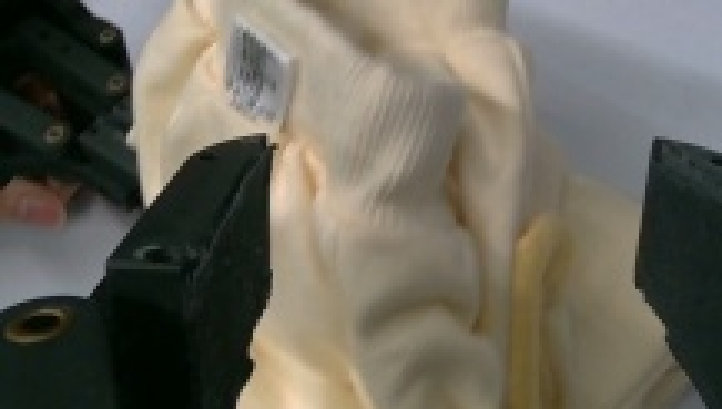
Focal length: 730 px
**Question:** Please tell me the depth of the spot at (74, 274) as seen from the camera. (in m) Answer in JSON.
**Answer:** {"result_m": 0.304}

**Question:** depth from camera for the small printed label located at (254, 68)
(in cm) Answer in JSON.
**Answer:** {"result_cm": 14.8}

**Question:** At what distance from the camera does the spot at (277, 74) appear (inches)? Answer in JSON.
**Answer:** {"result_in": 5.6}

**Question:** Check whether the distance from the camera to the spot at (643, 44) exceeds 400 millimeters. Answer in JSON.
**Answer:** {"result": false}

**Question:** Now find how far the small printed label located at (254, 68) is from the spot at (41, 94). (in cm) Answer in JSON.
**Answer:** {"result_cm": 12.7}

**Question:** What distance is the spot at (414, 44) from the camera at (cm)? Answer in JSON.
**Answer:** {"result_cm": 16.9}

